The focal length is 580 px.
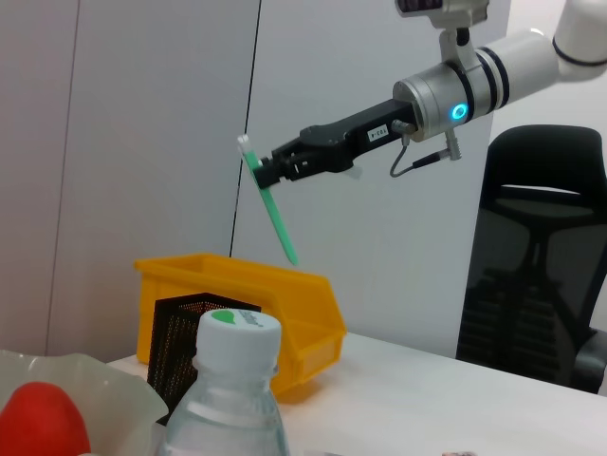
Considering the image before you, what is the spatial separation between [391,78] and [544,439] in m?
0.556

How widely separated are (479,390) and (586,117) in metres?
1.282

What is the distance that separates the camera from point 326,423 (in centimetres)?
56.6

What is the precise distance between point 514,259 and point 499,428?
1.237m

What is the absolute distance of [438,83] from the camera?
1.652 feet

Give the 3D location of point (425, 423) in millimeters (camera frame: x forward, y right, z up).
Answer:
(599, 132, -199)

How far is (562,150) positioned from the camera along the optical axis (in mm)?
1685

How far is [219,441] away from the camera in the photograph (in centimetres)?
21.0

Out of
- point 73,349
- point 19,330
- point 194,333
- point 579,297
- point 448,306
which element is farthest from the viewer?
point 579,297

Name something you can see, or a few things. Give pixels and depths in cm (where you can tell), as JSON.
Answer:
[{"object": "bin", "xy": [285, 295]}, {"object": "black office chair", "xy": [536, 257], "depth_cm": 171.9}]

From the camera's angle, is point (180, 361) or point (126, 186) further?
point (126, 186)

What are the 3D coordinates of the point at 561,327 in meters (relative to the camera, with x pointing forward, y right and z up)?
(1.600, 0.726, -0.267)

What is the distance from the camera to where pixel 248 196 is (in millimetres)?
988

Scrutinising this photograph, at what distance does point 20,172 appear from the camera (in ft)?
1.894

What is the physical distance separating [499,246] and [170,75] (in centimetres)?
131.8

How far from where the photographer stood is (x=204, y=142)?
2.856ft

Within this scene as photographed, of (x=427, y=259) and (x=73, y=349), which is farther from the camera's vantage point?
(x=427, y=259)

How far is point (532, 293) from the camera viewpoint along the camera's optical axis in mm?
1686
